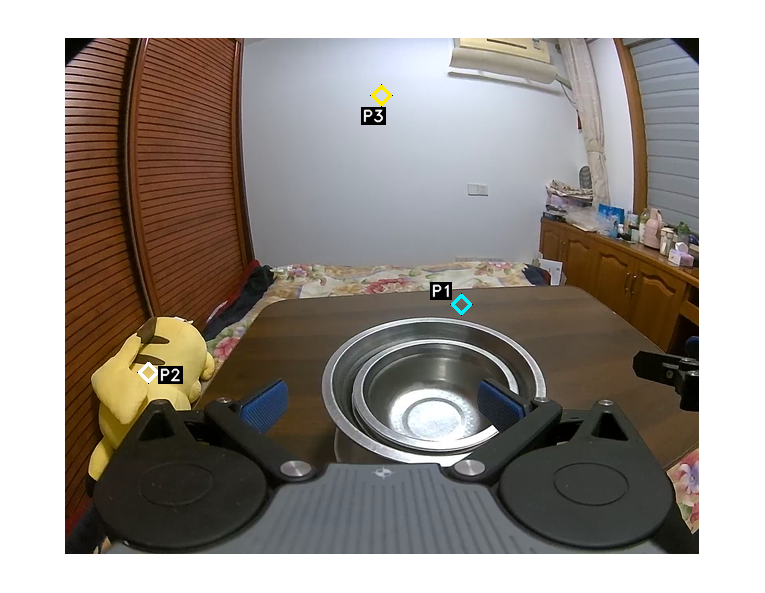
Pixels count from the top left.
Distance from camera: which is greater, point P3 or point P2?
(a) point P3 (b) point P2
(a) point P3
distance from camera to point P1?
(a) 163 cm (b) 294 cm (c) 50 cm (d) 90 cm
(c) 50 cm
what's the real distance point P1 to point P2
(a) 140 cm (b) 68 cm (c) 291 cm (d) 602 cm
(b) 68 cm
